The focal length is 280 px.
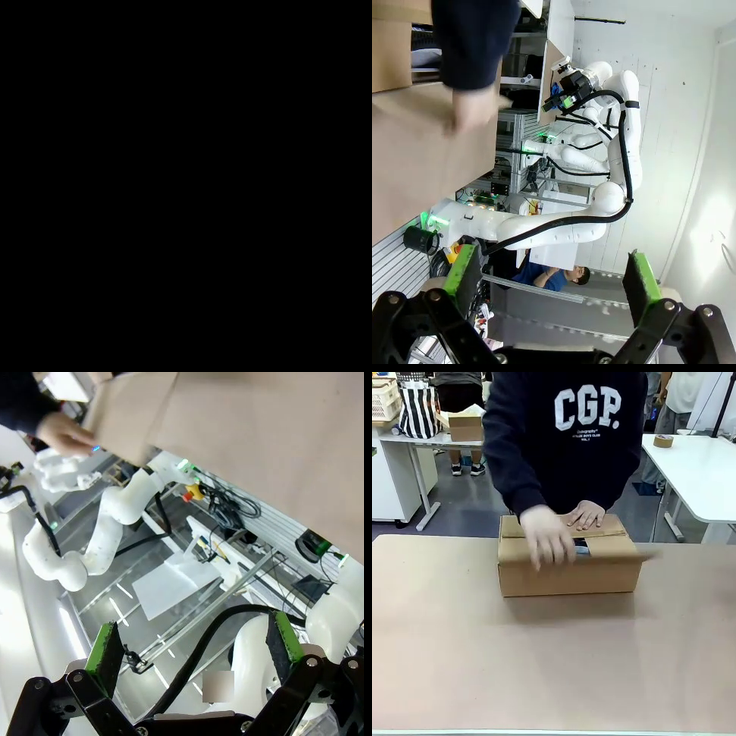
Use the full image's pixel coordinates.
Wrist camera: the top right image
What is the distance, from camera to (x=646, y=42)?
2888mm

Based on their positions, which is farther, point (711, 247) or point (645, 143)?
point (645, 143)

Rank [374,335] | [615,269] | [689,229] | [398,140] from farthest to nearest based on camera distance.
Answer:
[615,269] > [689,229] > [398,140] > [374,335]

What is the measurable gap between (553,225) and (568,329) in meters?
2.355

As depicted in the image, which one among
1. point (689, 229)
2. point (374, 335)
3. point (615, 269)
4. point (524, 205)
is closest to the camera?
point (374, 335)

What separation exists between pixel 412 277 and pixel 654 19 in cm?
347.4

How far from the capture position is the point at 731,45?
7.903 ft

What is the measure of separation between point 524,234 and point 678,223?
3.037 metres

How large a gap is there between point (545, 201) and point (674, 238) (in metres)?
2.149

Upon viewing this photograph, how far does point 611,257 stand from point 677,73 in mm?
2556

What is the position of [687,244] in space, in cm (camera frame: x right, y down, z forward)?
(166.3, 75.9, 306.8)

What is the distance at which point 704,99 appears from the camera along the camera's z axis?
2907mm

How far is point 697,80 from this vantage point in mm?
2876

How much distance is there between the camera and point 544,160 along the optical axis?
8.107ft

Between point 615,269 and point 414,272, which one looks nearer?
point 414,272

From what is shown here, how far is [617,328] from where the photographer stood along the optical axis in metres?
2.711

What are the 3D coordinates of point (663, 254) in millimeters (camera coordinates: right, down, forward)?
(1507, 976, 3472)

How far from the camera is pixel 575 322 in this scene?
277.3 centimetres

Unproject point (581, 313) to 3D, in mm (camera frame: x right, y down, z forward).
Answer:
(335, 1497, 2890)

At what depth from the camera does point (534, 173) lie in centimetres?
226.8

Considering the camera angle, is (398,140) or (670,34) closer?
(398,140)

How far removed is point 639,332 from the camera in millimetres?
82

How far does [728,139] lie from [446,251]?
2843mm
